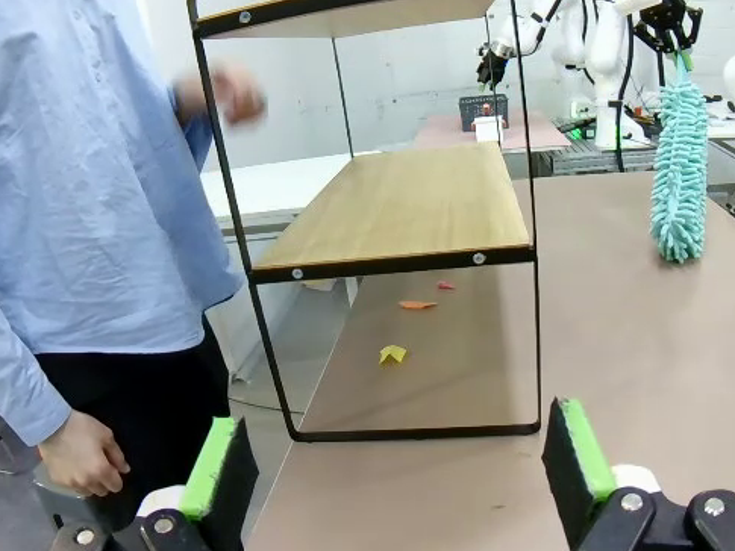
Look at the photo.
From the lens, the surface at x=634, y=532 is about 8.5 cm away.
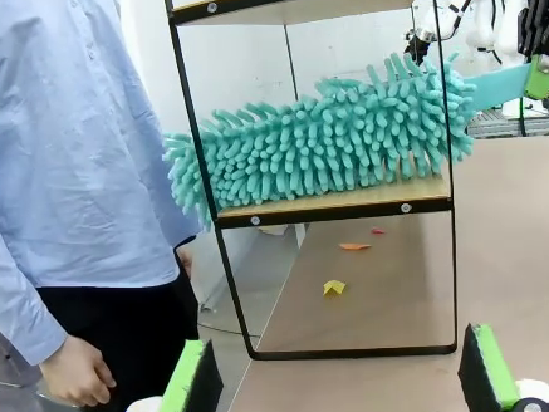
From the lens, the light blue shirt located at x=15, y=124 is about 49.9 cm away.
